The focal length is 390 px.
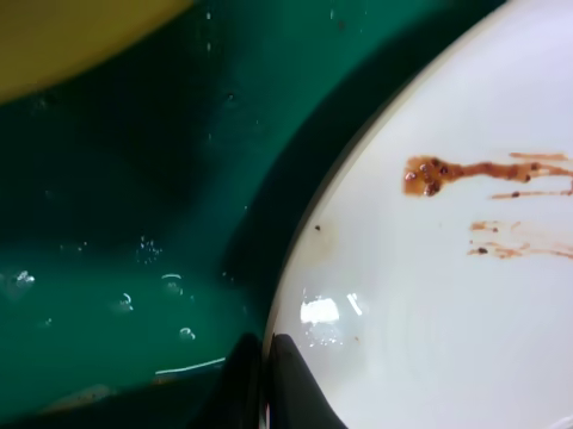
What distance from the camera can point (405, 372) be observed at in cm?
12.3

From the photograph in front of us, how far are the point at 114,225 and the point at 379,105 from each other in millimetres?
68

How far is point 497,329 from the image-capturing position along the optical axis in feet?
0.417

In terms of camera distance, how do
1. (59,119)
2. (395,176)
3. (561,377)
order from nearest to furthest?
(59,119)
(395,176)
(561,377)

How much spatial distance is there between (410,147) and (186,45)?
0.179 ft

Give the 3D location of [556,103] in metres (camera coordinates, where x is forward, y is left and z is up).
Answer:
(0.099, -0.067, 0.028)

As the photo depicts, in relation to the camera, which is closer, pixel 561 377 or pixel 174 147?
pixel 174 147

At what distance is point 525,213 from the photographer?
0.363 ft

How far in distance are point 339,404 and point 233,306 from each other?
46 millimetres

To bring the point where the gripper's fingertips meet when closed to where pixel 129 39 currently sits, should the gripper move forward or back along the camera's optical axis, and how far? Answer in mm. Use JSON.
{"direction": "back", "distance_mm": 24}

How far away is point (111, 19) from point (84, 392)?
0.334 feet

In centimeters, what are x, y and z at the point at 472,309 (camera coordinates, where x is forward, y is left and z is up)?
(12.0, -5.6, -2.9)

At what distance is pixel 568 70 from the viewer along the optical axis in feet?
0.316

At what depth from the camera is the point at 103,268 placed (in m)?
0.093

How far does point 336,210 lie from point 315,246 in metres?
0.010

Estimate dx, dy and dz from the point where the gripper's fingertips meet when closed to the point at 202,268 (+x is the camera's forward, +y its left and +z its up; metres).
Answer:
(0.006, 0.016, 0.020)

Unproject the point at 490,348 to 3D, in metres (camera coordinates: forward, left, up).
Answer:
(0.130, -0.066, -0.044)

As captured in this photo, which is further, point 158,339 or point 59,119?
point 158,339

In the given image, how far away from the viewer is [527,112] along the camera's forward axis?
9.8 cm

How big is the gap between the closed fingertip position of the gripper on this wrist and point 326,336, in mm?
22

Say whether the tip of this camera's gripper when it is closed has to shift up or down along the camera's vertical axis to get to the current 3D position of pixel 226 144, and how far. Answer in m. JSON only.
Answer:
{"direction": "up", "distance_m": 0.050}

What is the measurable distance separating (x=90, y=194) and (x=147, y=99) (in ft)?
0.082

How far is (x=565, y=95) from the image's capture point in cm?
9.9

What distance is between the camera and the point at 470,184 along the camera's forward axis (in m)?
0.102

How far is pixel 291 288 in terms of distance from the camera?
10.0 cm

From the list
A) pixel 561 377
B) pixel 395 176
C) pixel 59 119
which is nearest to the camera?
pixel 59 119

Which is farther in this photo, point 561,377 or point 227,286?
point 561,377
